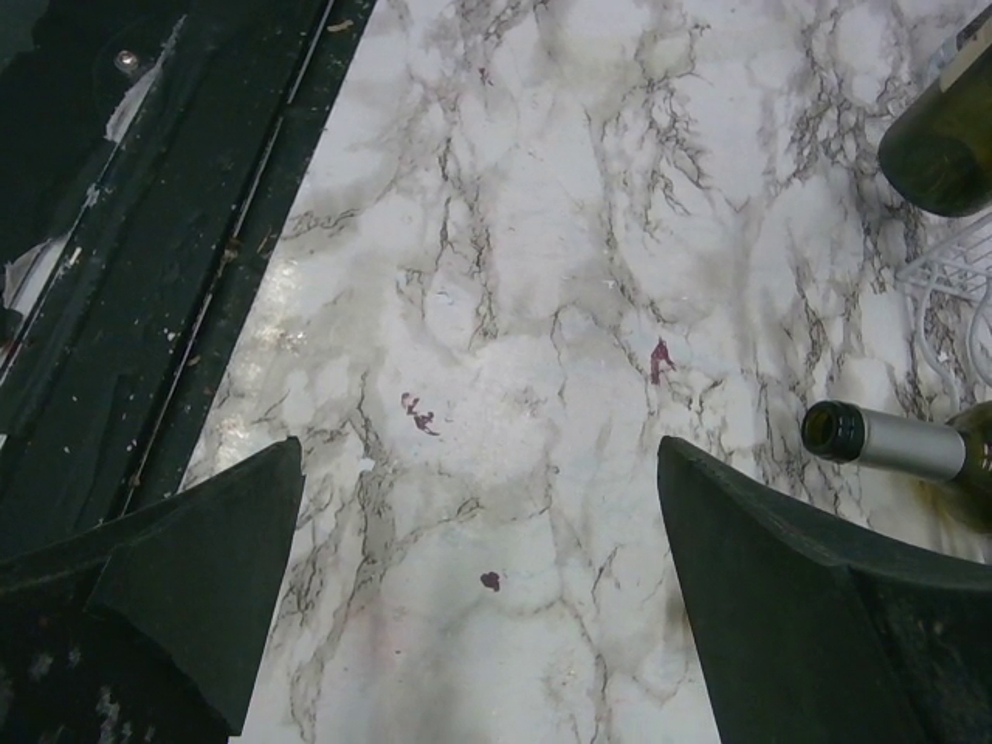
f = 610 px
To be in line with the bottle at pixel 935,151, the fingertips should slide 25 centimeters to the right.
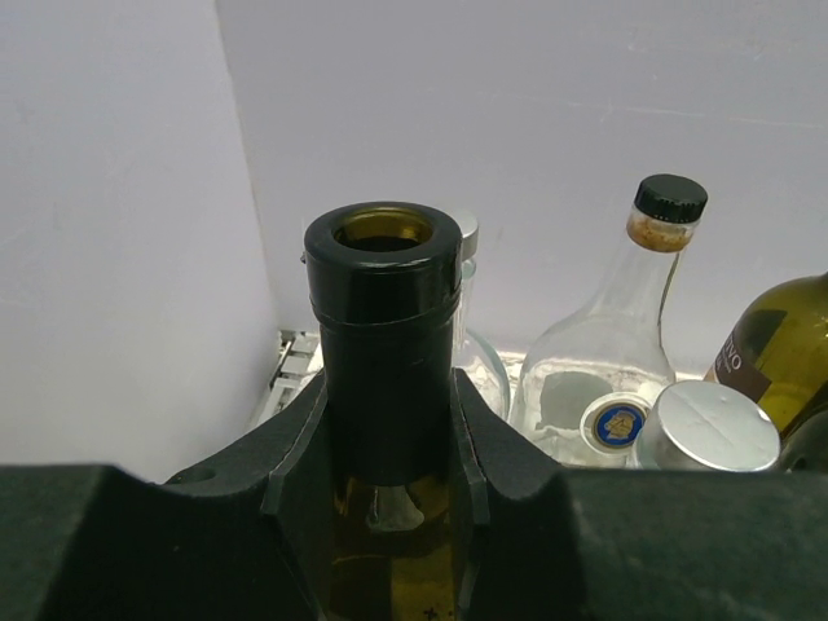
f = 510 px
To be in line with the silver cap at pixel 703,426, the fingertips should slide 9 centimeters to the right.
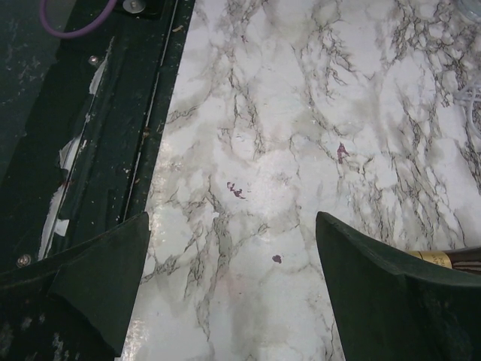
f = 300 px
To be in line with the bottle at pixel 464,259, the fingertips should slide 21 centimeters to the right.
